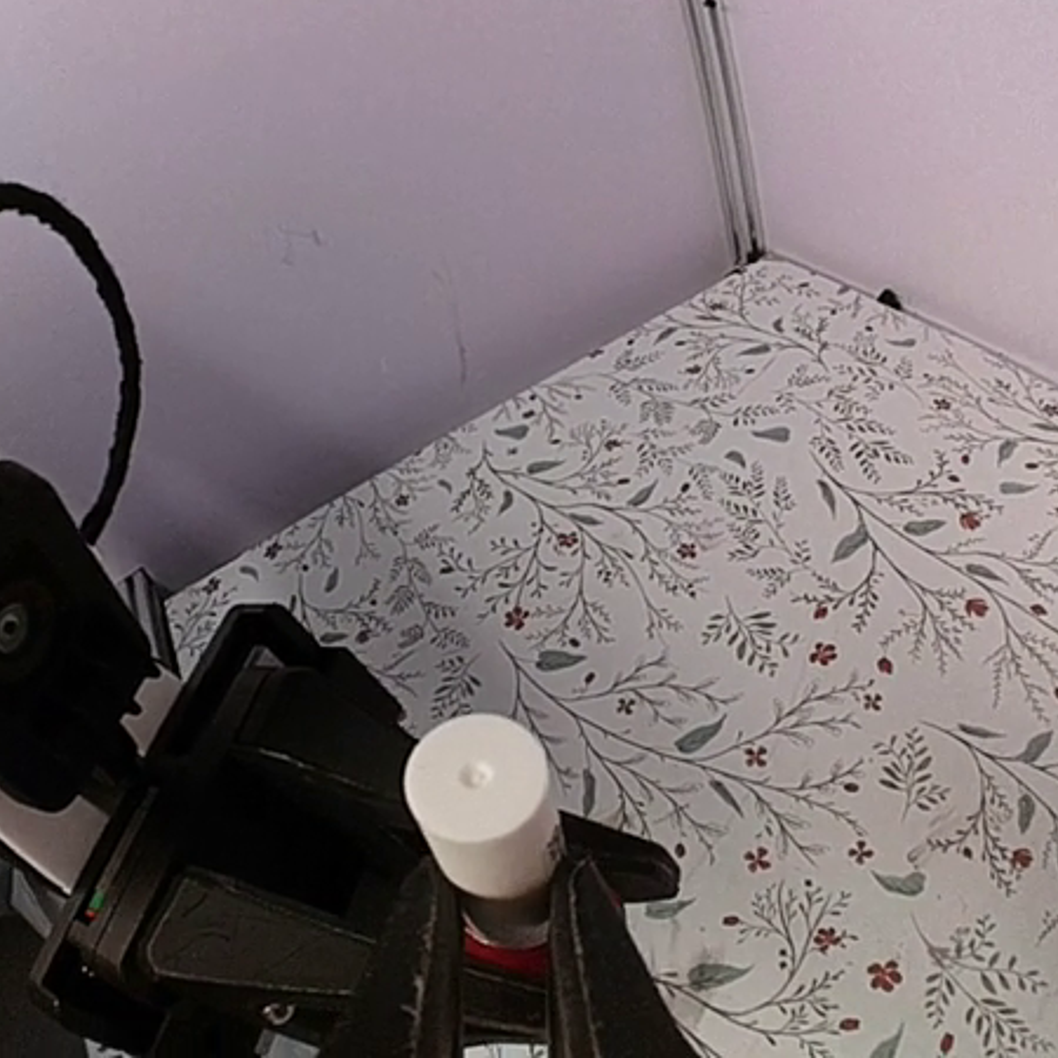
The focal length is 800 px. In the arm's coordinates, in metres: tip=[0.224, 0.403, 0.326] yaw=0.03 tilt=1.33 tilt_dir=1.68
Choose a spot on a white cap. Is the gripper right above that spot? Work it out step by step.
White cap: at (476, 774)
Where the gripper would land: (502, 899)
Gap right in the image ≈ 0.006 m (measured in the arm's xy plane; from this camera angle, the point appears left of the landing spot)
Gap up in the image ≈ 0.002 m
Image right, in the arm's axes = (cos(yaw), sin(yaw)) = (cos(0.03), sin(0.03)) = (1.000, 0.030)
Image up, in the arm's axes = (-sin(yaw), cos(yaw)) = (-0.030, 1.000)
Move = gap right × image right + gap up × image up = 0.006 × (1.000, 0.030) + 0.002 × (-0.030, 1.000) = (0.006, 0.002) m
Goal = tip + move = (0.224, 0.403) + (0.006, 0.002) = (0.230, 0.405) m
Length of the move = √(0.006² + 0.002²) = 0.006 m
Lined up (within 0.02 m)? 0.006 < 0.02, so yes
